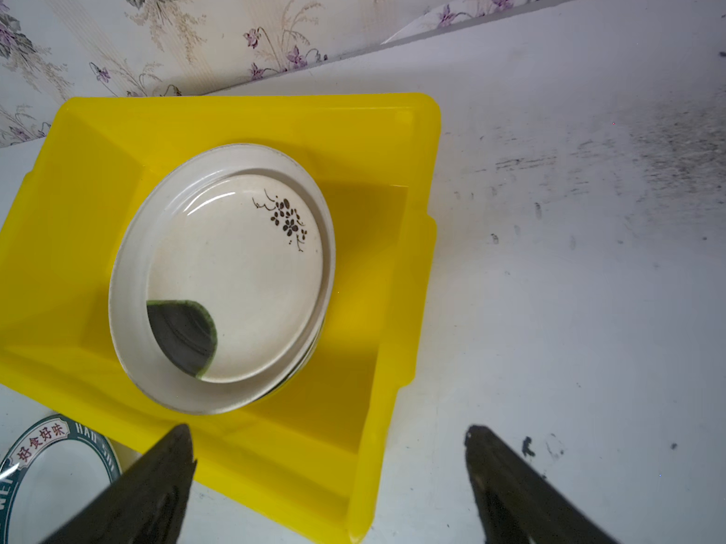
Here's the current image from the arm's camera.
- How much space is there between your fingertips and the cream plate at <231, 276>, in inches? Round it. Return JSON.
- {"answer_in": 7}
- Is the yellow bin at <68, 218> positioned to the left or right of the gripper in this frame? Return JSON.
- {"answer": "left"}
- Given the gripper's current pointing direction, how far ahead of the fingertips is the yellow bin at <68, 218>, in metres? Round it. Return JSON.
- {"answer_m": 0.26}
